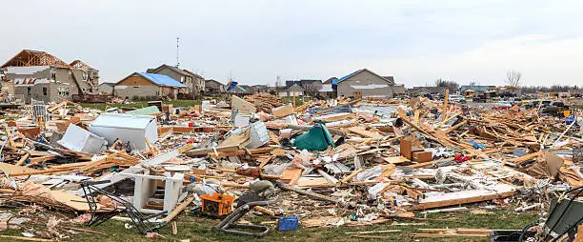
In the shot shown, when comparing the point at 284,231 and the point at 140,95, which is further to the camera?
the point at 140,95

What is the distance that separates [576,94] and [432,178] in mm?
73502

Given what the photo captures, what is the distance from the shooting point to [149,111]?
22.5m

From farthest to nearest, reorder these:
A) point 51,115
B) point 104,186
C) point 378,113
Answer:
point 378,113, point 51,115, point 104,186

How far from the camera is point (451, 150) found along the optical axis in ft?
45.4

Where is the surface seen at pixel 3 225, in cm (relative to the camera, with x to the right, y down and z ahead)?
(-401, 145, 634)

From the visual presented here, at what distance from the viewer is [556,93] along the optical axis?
75.2 m

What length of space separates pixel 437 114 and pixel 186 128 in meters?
15.0

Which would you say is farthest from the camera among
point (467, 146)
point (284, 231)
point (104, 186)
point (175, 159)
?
point (467, 146)

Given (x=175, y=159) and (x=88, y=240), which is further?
(x=175, y=159)

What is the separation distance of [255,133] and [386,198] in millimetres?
5484

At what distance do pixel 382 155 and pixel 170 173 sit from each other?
5910 millimetres

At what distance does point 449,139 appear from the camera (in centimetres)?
1547

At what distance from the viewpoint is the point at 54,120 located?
19.7 meters

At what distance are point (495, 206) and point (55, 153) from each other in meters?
10.8

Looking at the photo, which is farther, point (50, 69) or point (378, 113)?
point (50, 69)

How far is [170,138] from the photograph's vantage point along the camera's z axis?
16812mm

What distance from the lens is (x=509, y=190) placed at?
9.16 m

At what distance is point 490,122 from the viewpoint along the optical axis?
2000 cm

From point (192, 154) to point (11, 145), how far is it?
5.05m

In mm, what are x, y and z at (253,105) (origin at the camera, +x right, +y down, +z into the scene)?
(-2142, -895, 25922)

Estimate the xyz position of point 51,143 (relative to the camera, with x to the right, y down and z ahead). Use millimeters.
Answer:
(-6920, 647, 13156)

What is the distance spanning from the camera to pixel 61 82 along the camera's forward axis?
145 ft
